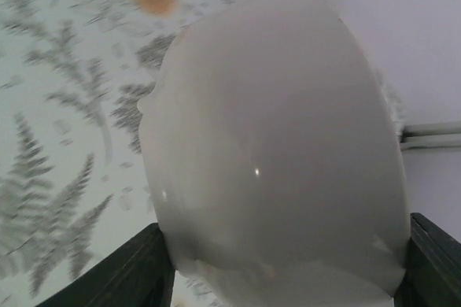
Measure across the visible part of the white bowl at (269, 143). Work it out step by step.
Real size ~ 6.1 cm
Opposite edges: (150, 187), (393, 130)
Apparent size = sqrt((393 - 150)**2 + (187 - 130)**2) = 250 px
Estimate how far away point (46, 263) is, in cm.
18.4
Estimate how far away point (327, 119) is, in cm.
7.4
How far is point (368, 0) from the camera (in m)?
0.351
